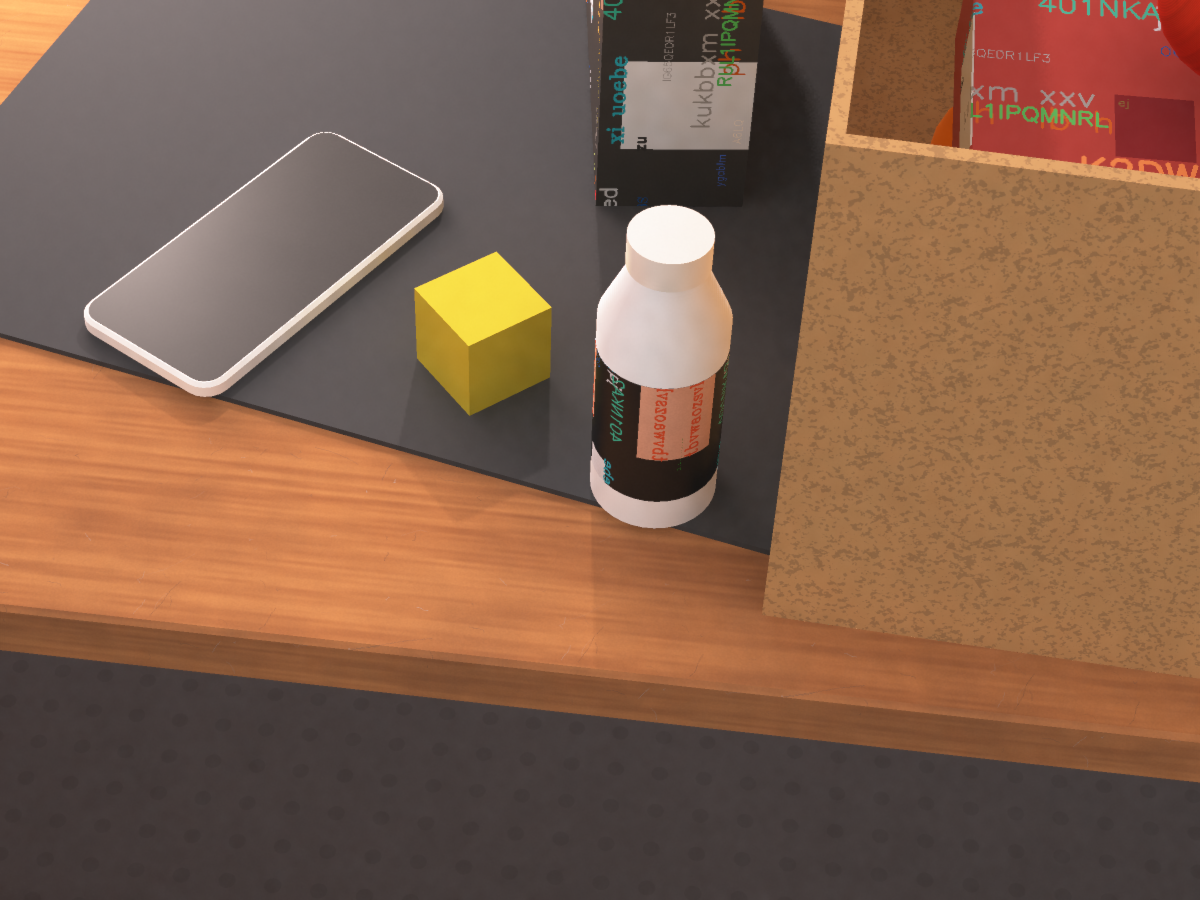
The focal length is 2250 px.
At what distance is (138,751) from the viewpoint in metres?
1.69

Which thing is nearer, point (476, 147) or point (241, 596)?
point (241, 596)

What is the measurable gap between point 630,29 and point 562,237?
3.88 inches

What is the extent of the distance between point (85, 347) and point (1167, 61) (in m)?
0.43

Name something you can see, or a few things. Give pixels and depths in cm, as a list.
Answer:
- cube (483, 332): 85.3 cm

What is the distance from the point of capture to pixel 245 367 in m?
0.88

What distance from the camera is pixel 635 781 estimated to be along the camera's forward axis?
5.531ft

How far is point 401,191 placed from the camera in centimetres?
95.2

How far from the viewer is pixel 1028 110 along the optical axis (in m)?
0.83

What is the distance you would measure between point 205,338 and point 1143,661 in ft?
1.25

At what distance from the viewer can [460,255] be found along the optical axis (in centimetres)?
93.9

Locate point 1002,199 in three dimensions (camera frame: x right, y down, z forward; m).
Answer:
(0.118, -0.074, 0.660)

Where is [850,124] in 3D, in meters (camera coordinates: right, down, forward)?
(0.112, -0.145, 1.005)

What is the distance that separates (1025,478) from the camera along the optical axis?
2.439ft

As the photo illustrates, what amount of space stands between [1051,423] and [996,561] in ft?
0.23

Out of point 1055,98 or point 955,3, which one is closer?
point 1055,98

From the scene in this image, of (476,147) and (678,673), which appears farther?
(476,147)

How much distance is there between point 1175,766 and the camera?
2.619ft
